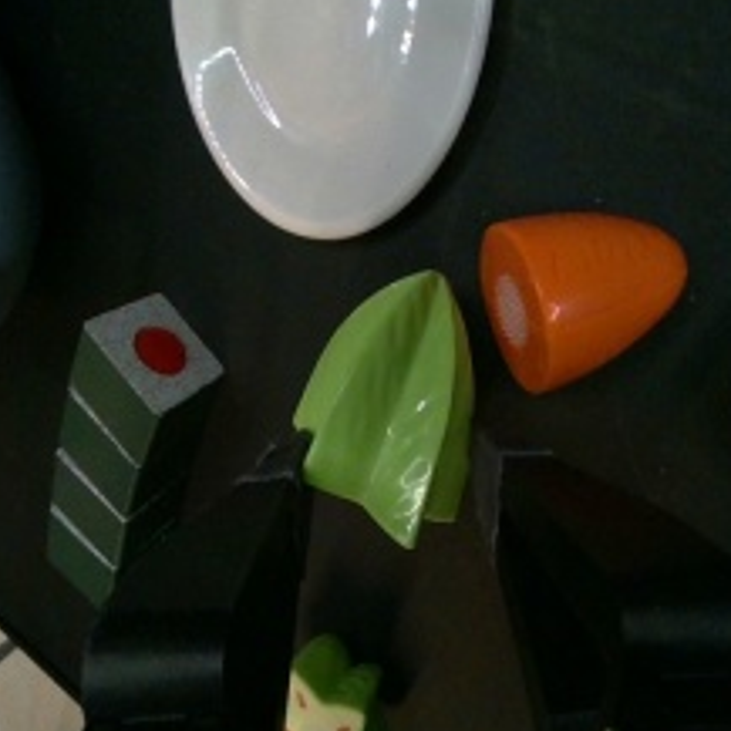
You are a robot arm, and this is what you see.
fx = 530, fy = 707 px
From the lens, the point at [321, 200] is about 6.6 in away.
Measured from the camera, the point at [62, 352] sits behind the point at [102, 446] by 2.6 in.
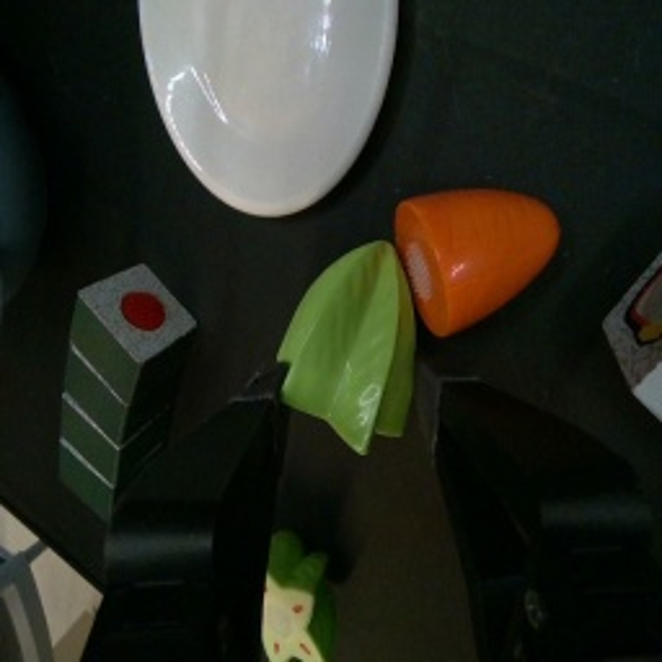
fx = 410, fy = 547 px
From the lens, the point at [596, 34] is about 4.5 in away.
Measured from the camera, the point at [337, 608] sits behind the point at [523, 47] by 3.8 in.
